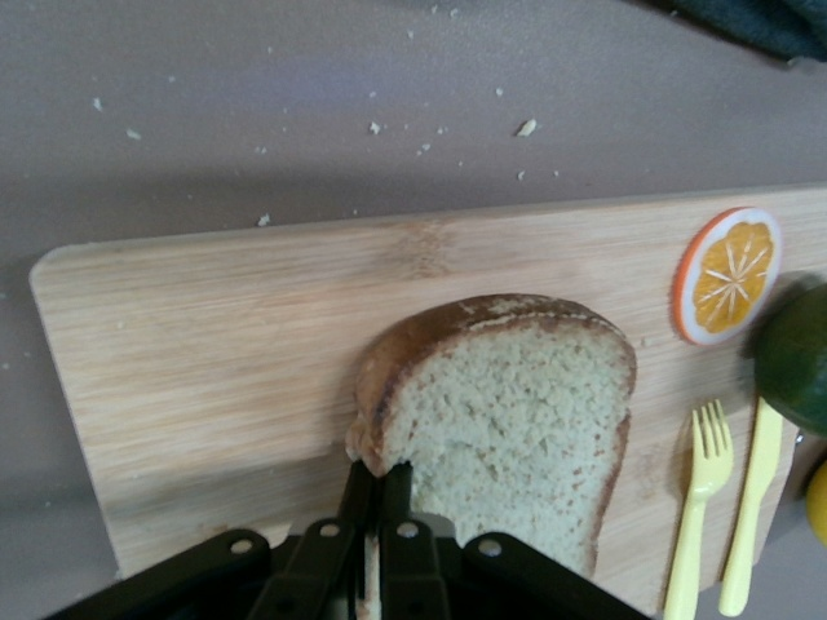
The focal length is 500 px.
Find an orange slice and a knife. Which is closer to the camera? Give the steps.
Orange slice: pixel (730, 265), depth ≈ 19.8 cm
Knife: pixel (765, 452), depth ≈ 26.0 cm
Compare the depths: 19.8 < 26.0
Closer to the camera: orange slice
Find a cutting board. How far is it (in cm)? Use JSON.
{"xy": [208, 349], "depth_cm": 13.4}
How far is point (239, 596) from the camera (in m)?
0.105
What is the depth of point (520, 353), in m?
0.151
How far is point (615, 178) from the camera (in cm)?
18.7
